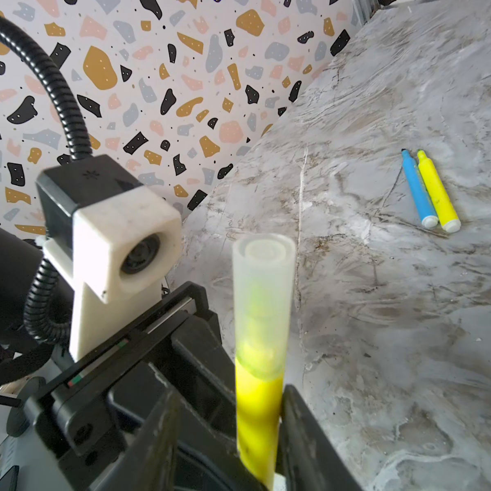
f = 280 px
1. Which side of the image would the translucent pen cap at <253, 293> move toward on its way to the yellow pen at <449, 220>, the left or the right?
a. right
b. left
a
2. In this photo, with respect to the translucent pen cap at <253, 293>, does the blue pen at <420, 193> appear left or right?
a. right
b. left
a
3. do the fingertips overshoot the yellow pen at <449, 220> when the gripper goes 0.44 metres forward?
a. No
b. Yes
b
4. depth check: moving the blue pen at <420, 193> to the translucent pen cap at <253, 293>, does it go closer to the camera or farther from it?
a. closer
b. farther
a
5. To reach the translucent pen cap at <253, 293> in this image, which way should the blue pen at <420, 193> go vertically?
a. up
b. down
b
